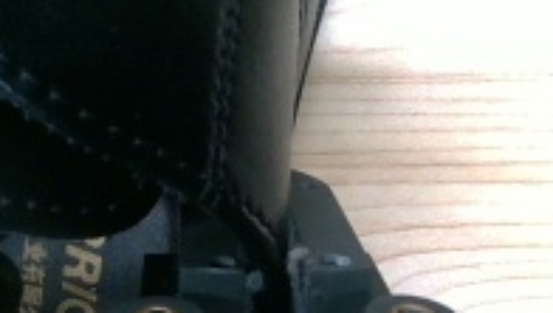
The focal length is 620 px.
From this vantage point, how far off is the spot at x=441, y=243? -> About 0.160m
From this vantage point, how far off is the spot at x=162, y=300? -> About 0.076m
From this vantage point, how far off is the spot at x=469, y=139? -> About 0.155m
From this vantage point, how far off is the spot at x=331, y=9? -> About 0.150m
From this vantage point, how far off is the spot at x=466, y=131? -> About 0.154m
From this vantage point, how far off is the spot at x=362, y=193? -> About 0.158m
